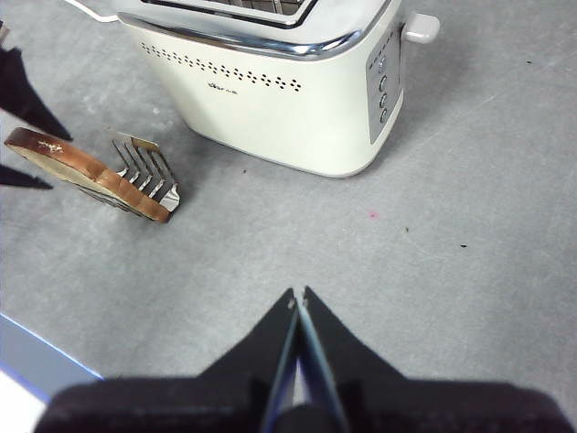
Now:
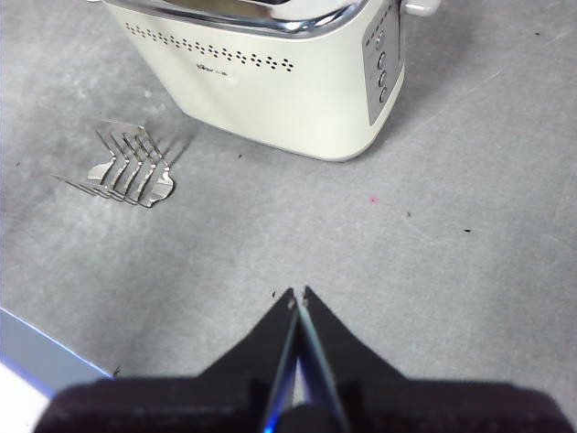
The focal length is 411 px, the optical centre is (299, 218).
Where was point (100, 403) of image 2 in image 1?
on the gripper
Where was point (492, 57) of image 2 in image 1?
[486, 83]
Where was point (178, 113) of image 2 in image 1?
[185, 130]
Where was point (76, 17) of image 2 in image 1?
[87, 37]
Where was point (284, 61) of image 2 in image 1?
[293, 82]
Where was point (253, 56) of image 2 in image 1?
[263, 76]
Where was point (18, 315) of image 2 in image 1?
[22, 322]
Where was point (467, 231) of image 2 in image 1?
[463, 246]
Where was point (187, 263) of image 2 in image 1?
[191, 273]
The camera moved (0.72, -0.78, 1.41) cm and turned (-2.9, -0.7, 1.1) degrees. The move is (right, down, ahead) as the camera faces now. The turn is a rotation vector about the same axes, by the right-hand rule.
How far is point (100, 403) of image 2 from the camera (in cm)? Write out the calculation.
Same point in image 1: it moves with the camera, so can't triangulate
Depth: about 5.4 cm
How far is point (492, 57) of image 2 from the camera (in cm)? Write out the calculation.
Same point in image 1: (486, 83)
Lens distortion: small
With the camera's turn undone = (486, 83) rotated by (2.9, 0.7, -1.1) degrees = (493, 55)
Disparity in y = 55 - 57 = -2 px, too small to triangulate
Depth: about 44.6 cm
